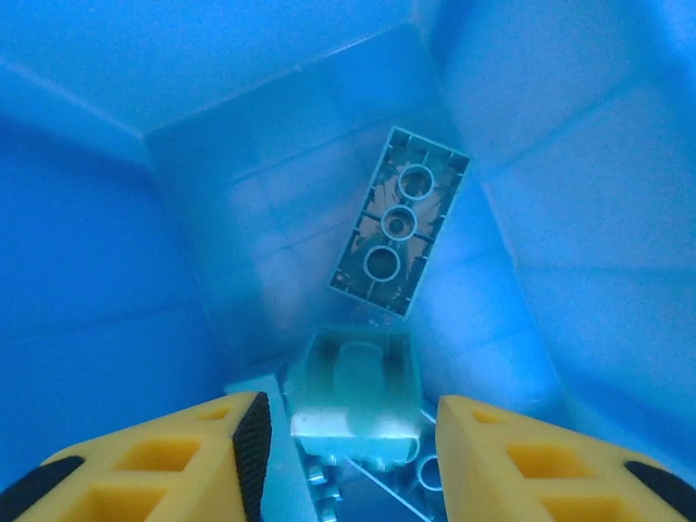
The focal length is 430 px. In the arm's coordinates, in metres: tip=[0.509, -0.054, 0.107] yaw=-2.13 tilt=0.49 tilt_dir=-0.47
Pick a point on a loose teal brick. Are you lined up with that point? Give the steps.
Loose teal brick: pixel (353, 386)
Where the gripper would land: (355, 385)
Error right in the picture ≈ -0.001 m
Error up in the picture ≈ -0.001 m
Picture right, in the arm's axes = (cos(yaw), sin(yaw)) = (cos(-2.13), sin(-2.13)) = (-0.531, -0.848)
Picture up, in the arm's axes = (-sin(yaw), cos(yaw)) = (0.848, -0.531)
Move = error right × picture right + error up × picture up = -0.001 × (-0.531, -0.848) + (-0.001) × (0.848, -0.531) = (0.000, 0.001) m
New position = tip + move = (0.509, -0.054) + (0.000, 0.001) = (0.509, -0.053) m
Length of the move = √(0.000² + 0.001²) = 0.001 m
Lined up (within 0.02 m)? 0.001 < 0.02, so yes
